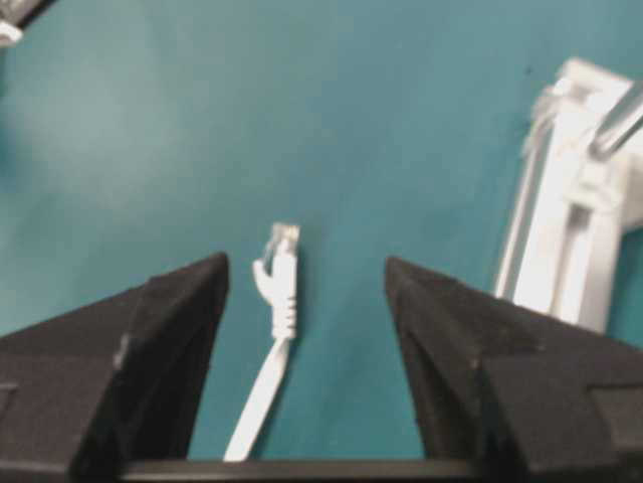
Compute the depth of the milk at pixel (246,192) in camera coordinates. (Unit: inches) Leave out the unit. not in frame
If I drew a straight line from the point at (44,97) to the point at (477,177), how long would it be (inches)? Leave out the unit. 6.5
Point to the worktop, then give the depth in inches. (151,130), 9.4 inches
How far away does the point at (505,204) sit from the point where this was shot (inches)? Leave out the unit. 9.8
